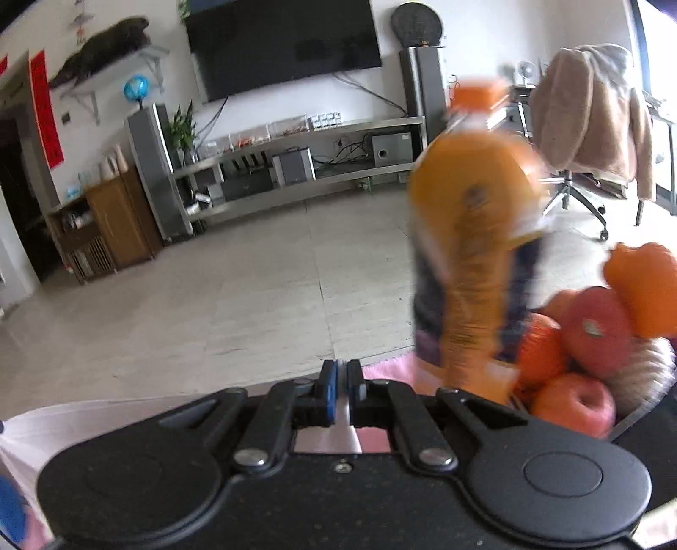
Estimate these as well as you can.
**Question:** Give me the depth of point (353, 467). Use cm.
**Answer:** 5.4 cm

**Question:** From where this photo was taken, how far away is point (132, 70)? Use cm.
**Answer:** 132.1 cm

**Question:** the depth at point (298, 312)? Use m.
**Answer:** 1.112 m

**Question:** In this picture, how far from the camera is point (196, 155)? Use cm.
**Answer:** 177.8 cm

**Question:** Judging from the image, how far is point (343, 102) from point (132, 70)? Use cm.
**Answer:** 150.4 cm

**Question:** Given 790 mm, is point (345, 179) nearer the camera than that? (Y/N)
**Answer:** N

